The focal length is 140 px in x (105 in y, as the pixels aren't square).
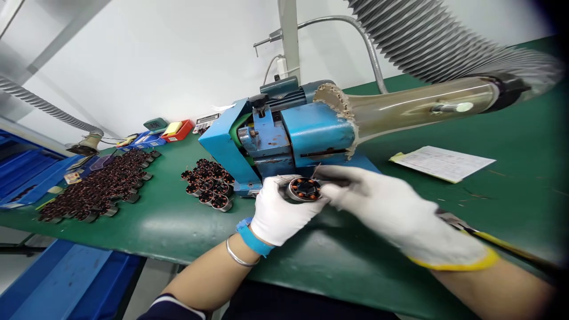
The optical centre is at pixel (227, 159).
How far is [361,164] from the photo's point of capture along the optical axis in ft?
0.869

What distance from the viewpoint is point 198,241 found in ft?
1.058

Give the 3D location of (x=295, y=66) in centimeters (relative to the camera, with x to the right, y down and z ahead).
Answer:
(23.9, -43.6, 49.3)

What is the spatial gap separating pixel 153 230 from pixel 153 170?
38.6 cm

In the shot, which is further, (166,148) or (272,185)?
(166,148)

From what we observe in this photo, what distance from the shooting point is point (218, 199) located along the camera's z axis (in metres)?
0.345

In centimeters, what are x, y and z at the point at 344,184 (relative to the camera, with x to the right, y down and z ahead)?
(18.2, 5.0, 21.8)

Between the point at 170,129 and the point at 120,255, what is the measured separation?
745 mm

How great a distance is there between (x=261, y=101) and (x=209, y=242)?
0.418 metres

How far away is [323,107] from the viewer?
0.231 meters

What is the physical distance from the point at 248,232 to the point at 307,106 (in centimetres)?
30.3

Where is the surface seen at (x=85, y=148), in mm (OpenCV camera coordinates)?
(-910, -94, 893)

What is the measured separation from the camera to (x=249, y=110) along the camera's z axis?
32.4 cm

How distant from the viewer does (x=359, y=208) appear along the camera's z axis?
0.145 m

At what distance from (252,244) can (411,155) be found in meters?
0.403

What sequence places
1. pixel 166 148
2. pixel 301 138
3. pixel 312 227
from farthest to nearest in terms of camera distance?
pixel 166 148
pixel 312 227
pixel 301 138

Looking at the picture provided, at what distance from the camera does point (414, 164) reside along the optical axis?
0.916ft

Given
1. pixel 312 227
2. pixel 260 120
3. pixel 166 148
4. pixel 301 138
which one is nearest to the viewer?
pixel 301 138

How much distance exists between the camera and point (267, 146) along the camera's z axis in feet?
0.740

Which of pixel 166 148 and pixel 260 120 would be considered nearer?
pixel 260 120

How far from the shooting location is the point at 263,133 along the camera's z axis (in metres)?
0.255

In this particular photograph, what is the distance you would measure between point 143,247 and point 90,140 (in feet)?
3.365
